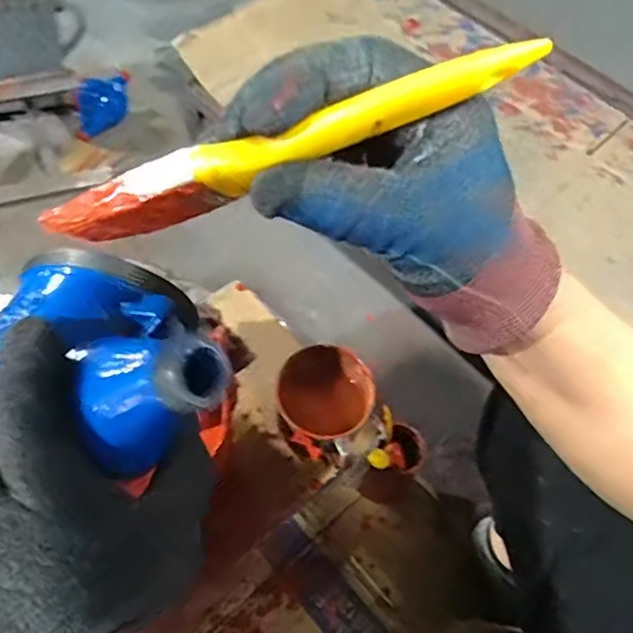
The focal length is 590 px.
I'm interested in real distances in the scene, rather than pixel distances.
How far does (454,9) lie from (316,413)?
112.6 cm

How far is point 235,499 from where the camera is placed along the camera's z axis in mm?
565

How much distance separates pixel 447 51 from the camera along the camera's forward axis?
3.953 feet

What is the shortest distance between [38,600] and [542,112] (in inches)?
47.51

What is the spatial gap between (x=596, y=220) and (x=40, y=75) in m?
0.944

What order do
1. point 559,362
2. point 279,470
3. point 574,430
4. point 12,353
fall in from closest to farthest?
point 12,353
point 559,362
point 574,430
point 279,470

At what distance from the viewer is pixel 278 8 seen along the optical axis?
3.840 ft

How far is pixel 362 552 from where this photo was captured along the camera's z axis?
77.5 cm

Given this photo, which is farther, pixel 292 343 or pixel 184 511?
pixel 292 343

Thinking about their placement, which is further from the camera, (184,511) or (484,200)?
(184,511)

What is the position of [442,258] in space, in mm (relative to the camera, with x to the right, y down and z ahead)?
(45, -21, 210)

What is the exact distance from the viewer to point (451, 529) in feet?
2.581

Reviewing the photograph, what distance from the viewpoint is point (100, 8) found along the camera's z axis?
1.422 meters

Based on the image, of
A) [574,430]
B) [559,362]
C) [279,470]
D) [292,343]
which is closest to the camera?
[559,362]

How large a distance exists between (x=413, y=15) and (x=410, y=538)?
1.058 m

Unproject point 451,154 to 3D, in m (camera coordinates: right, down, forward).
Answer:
(0.047, -0.056, 0.204)

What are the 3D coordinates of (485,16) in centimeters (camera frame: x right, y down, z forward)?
(37.3, -66.4, 130.4)

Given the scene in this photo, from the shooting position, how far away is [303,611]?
72.8cm

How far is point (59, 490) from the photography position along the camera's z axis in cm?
19.3

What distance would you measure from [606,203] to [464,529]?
63.2 cm

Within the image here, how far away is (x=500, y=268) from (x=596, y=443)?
144 millimetres

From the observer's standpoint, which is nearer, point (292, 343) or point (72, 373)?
point (72, 373)

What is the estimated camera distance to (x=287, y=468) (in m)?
0.593
